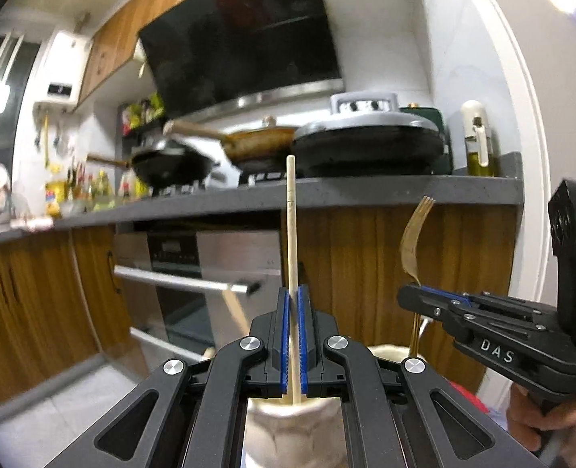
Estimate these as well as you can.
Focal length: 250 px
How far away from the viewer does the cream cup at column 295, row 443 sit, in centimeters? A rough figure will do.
11 centimeters from the camera.
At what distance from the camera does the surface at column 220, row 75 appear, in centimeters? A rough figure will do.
Around 91 centimeters.
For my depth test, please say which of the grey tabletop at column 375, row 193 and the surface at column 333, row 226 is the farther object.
That's the surface at column 333, row 226.
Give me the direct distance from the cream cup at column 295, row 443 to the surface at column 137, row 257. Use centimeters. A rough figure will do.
The distance is about 67 centimeters.
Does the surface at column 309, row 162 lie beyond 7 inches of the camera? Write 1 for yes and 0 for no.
1
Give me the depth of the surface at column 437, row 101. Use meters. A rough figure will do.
Close to 0.68 meters.
